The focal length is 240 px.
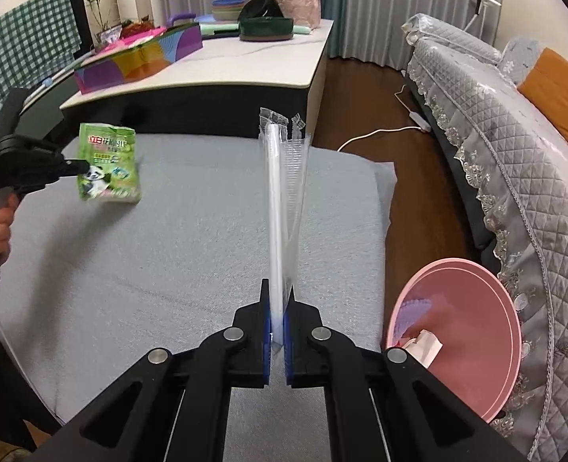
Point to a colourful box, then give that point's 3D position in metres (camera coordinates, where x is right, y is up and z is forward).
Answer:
(141, 59), at (-0.251, 0.306, 0.297)

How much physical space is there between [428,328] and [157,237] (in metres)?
0.488

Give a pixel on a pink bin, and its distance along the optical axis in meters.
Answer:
[470, 336], 0.304 meters

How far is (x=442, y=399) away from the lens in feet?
0.146

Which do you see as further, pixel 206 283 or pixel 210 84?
pixel 210 84

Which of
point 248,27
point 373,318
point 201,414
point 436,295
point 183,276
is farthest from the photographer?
point 248,27

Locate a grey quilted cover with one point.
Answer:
[493, 125]

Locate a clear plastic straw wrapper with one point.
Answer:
(284, 189)

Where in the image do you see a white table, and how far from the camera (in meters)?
(235, 59), 0.359 meters

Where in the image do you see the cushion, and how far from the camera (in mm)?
[176, 265], 238 mm

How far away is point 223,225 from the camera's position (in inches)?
10.50

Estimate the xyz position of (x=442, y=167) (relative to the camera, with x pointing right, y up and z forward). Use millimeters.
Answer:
(649, 257, 820)

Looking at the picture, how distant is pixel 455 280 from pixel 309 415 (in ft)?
0.936

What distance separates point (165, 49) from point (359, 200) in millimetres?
451

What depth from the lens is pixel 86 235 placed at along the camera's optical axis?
254 millimetres

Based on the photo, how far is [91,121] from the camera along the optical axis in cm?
36.8

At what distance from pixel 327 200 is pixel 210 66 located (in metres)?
0.305

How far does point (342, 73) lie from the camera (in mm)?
1375

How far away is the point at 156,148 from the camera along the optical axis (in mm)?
349

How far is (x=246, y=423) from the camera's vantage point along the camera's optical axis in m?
0.155

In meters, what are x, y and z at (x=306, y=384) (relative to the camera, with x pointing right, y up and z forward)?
(0.007, -0.048, 0.066)

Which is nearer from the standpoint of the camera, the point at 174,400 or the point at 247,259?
the point at 174,400

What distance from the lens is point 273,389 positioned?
17.4 centimetres
